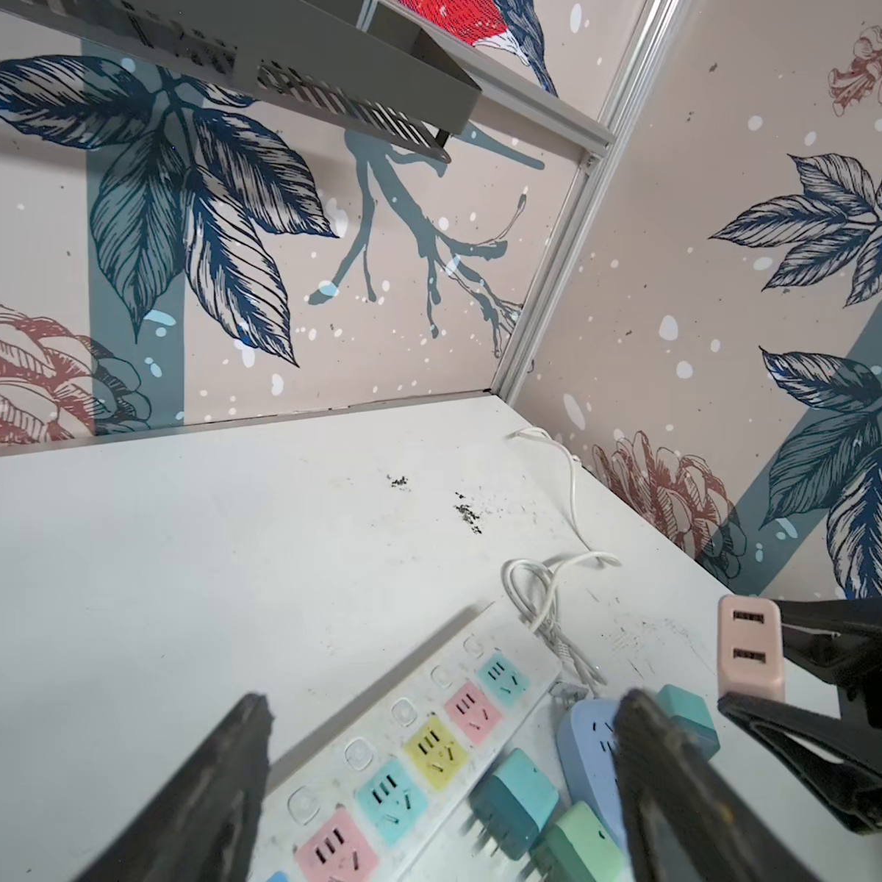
Seen from in front of a backlit sign showing this photo, does the white power strip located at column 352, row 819 appear to the left or right of the teal plug located at column 514, row 800? -> left
Which side of the teal plug located at column 514, row 800, left or right from the camera's view, is farther from the white power strip for a hand to reach in? -> right
Which way should the pink plug located at column 749, row 617 be pushed to move it toward the nearest side edge of the photo, right or left? -> right
If the image were displayed upside down on a monitor, which of the pink plug located at column 749, row 617 or the teal plug located at column 514, row 800 would a viewer see further down the screen? -> the pink plug
